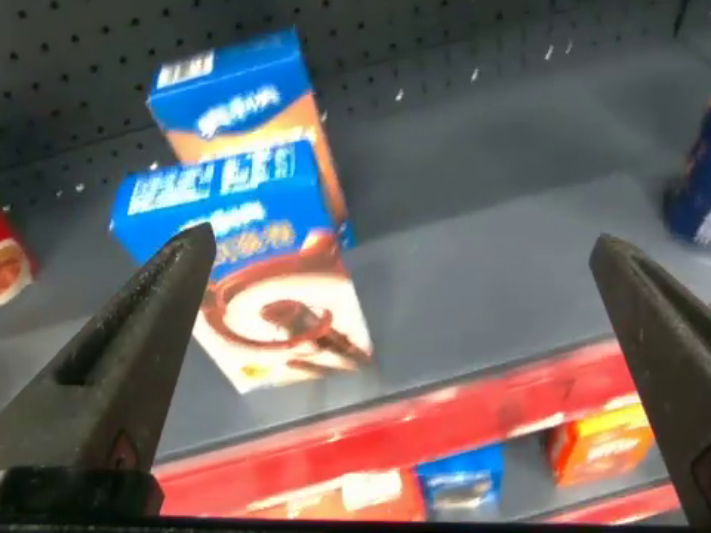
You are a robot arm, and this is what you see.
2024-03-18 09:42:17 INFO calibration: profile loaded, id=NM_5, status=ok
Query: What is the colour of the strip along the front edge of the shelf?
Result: The strip along the front edge of the shelf is red.
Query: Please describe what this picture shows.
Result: The picture shows a gripper's two dark fingers in front of a grey store-style shelf holding two blue-topped packages, with other colourful packages partly visible on the shelf below and at the edges.
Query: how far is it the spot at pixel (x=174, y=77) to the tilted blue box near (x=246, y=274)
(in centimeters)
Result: 12.9
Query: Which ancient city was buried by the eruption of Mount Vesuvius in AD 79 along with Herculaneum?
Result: Pompeii
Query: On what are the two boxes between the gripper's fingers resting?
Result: The two boxes are resting on a grey shelf.
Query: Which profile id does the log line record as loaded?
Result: The log line records the profile id NM_5.
